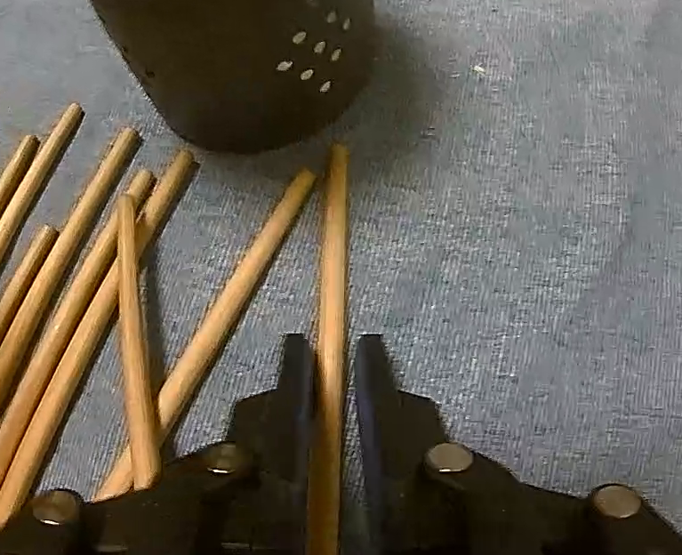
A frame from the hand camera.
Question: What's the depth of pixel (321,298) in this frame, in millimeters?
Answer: Around 135mm.

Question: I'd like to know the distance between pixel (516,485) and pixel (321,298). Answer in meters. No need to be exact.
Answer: Around 0.07m.

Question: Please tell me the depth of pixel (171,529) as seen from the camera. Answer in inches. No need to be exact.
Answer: Around 3in.

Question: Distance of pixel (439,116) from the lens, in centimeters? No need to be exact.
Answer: Around 15cm.

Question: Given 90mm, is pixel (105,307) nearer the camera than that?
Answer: No.

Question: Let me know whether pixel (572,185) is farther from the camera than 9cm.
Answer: Yes.

